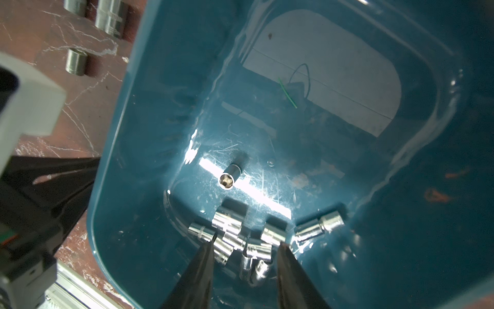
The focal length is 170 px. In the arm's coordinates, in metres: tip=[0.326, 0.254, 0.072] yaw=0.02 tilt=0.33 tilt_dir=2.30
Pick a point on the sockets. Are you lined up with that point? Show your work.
Sockets: pixel (228, 221)
Going straight down, the gripper lands at: (258, 200)
Gap right in the image ≈ -0.023 m
Gap up in the image ≈ -0.014 m
Image right, in the arm's axes = (cos(yaw), sin(yaw)) = (cos(0.02), sin(0.02)) = (1.000, 0.020)
Image up, in the arm's axes = (-sin(yaw), cos(yaw)) = (-0.020, 1.000)
Move = gap right * image right + gap up * image up = -0.023 * (1.000, 0.020) + (-0.014) * (-0.020, 1.000) = (-0.023, -0.014) m
Goal = tip + move = (0.326, 0.254) + (-0.023, -0.014) = (0.303, 0.240) m
Distance to move = sqrt((-0.023)^2 + (-0.014)^2) = 0.027 m
Lined up (within 0.02 m)? 0.027 >= 0.02, so no
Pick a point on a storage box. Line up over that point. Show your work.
Storage box: pixel (150, 106)
Going straight down, the gripper lands at: (258, 200)
Gap right in the image ≈ -0.058 m
Gap up in the image ≈ 0.072 m
Image right, in the arm's axes = (cos(yaw), sin(yaw)) = (cos(0.02), sin(0.02)) = (1.000, 0.020)
Image up, in the arm's axes = (-sin(yaw), cos(yaw)) = (-0.020, 1.000)
Move = gap right * image right + gap up * image up = -0.058 * (1.000, 0.020) + 0.072 * (-0.020, 1.000) = (-0.059, 0.071) m
Goal = tip + move = (0.326, 0.254) + (-0.059, 0.071) = (0.267, 0.325) m
Distance to move = sqrt((-0.059)^2 + 0.071^2) = 0.092 m
Lined up already (within 0.02 m)? 0.092 >= 0.02, so no
